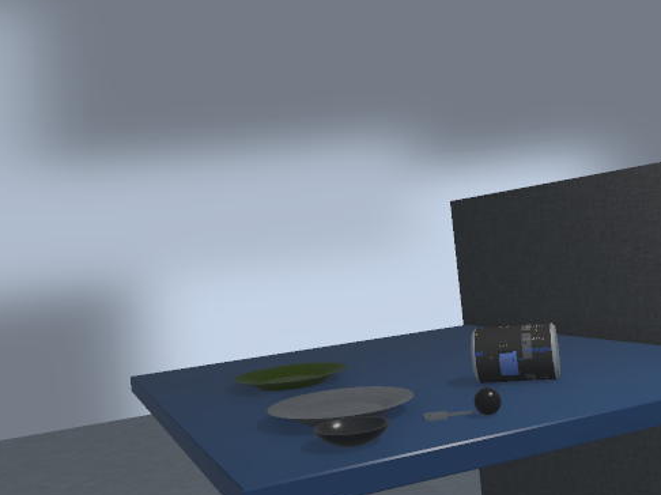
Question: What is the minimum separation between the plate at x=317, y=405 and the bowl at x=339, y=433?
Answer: 9 millimetres

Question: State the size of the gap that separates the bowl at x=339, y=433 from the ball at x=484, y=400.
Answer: 108 millimetres

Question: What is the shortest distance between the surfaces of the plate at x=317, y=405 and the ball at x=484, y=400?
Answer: 80 millimetres

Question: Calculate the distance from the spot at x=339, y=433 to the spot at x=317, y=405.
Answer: 165 millimetres

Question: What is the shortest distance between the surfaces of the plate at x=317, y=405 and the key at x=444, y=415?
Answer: 25 millimetres

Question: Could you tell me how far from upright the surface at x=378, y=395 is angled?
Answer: 70°

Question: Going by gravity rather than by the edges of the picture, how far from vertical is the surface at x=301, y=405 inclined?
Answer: 70°

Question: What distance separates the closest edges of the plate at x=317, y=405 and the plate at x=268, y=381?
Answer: 115 millimetres

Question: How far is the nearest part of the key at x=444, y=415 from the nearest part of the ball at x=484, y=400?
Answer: 9 millimetres

